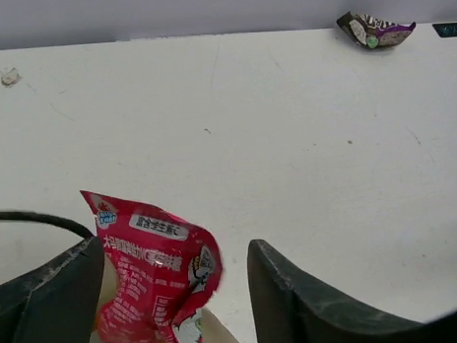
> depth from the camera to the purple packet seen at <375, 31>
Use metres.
0.605 metres
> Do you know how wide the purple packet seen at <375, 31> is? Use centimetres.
5.0 centimetres
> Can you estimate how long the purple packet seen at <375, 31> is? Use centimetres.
10.4 centimetres
